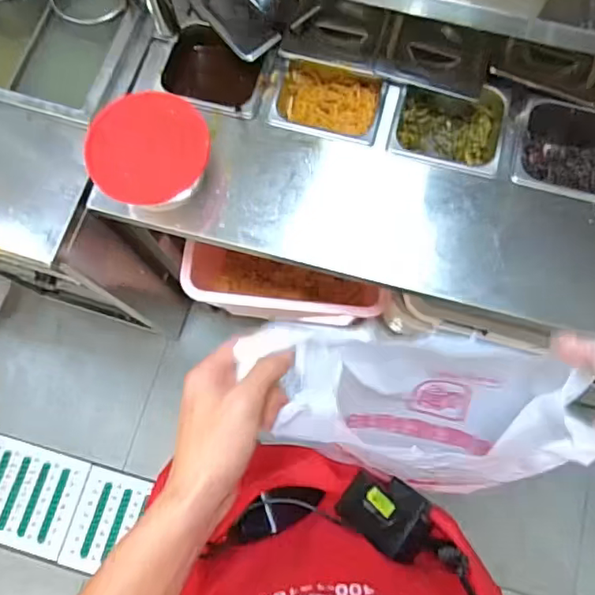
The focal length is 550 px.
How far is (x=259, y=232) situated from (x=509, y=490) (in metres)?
1.039

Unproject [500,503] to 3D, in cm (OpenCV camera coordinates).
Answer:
(52.2, 52.6, 141.3)

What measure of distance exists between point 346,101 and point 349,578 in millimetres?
721

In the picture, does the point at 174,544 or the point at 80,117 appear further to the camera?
the point at 80,117

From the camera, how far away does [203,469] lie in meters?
0.385

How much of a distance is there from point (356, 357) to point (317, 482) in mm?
163

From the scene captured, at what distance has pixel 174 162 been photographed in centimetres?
75.8

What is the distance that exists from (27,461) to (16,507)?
0.378 feet

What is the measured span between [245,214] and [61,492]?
41.34 inches

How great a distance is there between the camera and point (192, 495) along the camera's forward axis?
0.380 m

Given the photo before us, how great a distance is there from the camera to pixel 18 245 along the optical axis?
0.990 meters

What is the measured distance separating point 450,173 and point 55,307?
1.154 meters

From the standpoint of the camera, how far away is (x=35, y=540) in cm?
143.0

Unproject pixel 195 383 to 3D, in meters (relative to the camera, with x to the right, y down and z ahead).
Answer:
(-0.078, 0.066, 0.423)

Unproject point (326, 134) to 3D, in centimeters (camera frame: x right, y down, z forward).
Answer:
(4.4, -25.0, 83.0)

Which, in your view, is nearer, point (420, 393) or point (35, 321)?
point (420, 393)

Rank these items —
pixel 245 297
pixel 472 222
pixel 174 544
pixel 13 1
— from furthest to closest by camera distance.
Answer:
pixel 245 297 → pixel 13 1 → pixel 472 222 → pixel 174 544

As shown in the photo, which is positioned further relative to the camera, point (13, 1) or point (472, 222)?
point (13, 1)

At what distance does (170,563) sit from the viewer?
36.6 cm

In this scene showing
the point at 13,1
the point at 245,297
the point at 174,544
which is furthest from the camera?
the point at 245,297

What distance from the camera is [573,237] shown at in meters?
0.793

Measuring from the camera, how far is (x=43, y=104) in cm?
82.9

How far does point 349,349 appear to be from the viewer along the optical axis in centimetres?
51.1
